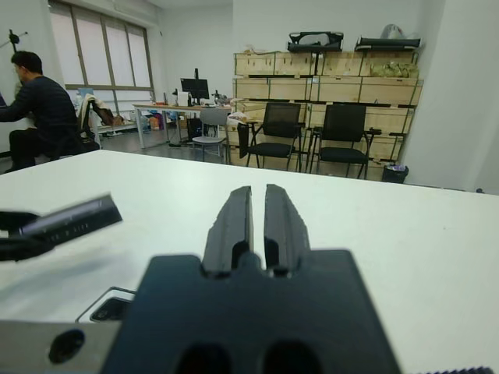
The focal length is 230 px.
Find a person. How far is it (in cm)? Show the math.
Pixel: (35, 105)
Edges: (19, 51), (46, 156)
Size in pixels = sqrt((46 - 19)^2 + (156 - 51)^2) = 108 px
True size ≈ 82.5 cm
Depth = focal length * true size / size in pixels = 230 * 82.5 / 108 = 175.7 cm
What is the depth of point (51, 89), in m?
1.767
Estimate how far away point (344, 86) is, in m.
2.759
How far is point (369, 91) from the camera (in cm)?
269.1
